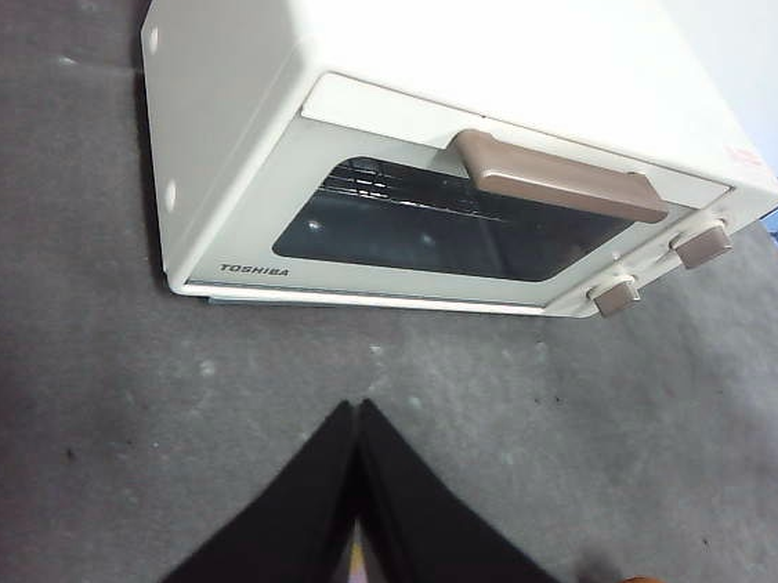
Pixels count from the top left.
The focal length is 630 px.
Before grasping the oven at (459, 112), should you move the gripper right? Yes
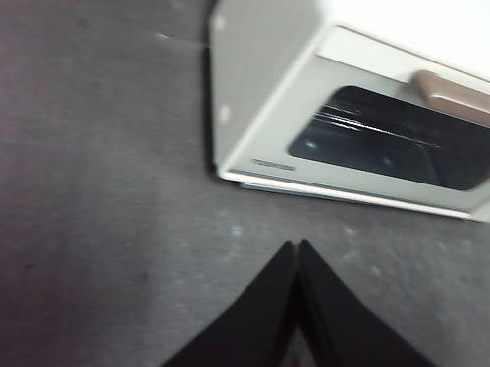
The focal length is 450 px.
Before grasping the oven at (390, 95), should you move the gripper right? Yes
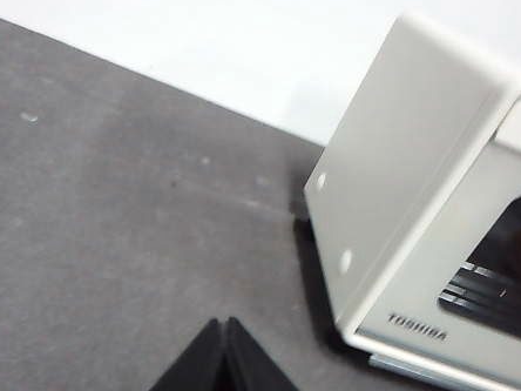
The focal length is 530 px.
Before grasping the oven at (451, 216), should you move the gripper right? Yes
